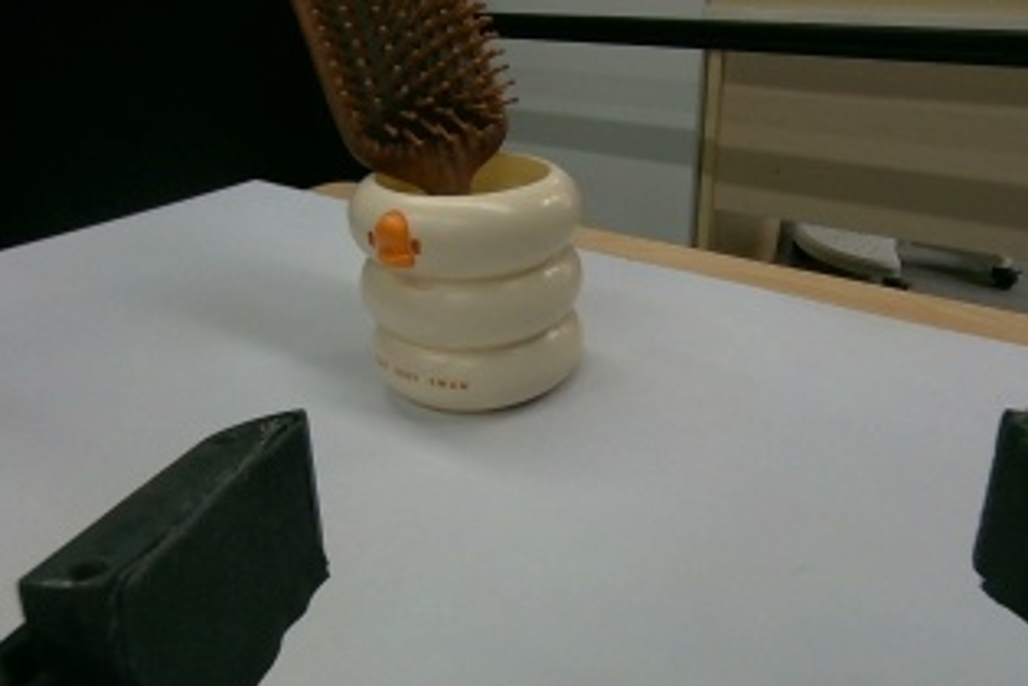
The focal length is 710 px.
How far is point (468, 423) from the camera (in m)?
0.322
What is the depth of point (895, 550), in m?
0.250
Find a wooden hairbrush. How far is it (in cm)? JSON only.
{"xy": [403, 53], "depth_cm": 29.7}
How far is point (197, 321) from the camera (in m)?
0.413
